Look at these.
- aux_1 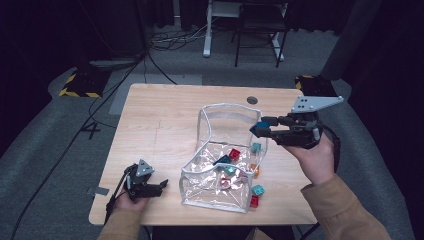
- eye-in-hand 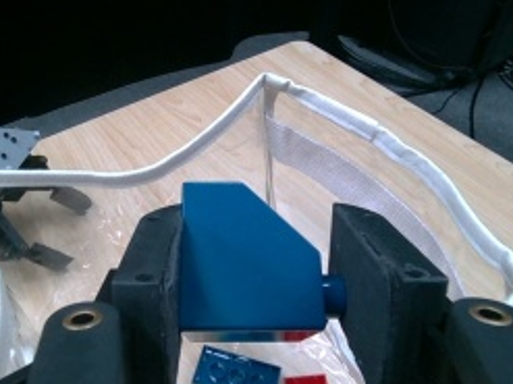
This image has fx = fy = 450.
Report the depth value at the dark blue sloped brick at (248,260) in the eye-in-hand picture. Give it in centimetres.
approximately 10.3 cm
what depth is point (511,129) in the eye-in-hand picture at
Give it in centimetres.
approximately 161.8 cm
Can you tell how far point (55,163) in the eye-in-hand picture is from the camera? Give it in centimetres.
approximately 52.6 cm
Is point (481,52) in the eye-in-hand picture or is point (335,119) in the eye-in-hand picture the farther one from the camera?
point (481,52) in the eye-in-hand picture
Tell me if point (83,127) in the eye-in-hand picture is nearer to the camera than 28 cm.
nope
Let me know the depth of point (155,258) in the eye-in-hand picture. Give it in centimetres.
approximately 7.9 cm
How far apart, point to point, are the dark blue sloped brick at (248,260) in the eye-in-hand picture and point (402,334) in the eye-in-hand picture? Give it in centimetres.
approximately 3.9 cm
